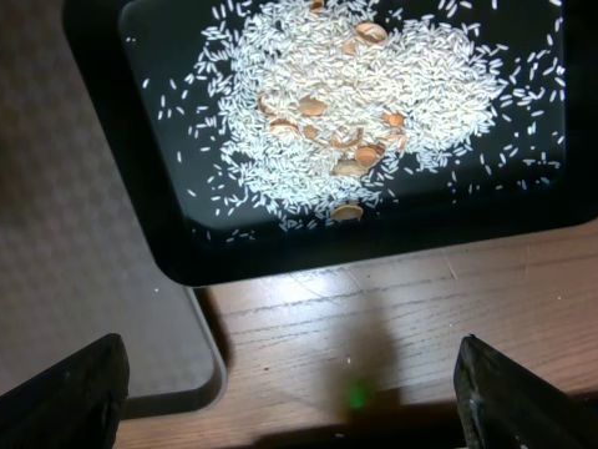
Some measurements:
Q: What's the distance from my viewpoint to pixel (122, 120) in cm? Just the number.
A: 24
Q: I'd like the distance from the camera to pixel (555, 404). In cm, please. Just the number.
A: 7
Q: Is pixel (31, 193) located more distant from the camera compared to pixel (535, 121)? Reply YES or NO.
A: YES.
Q: Kindly provide the distance between pixel (122, 120) and pixel (166, 183). In cm, please. Just the number.
A: 5
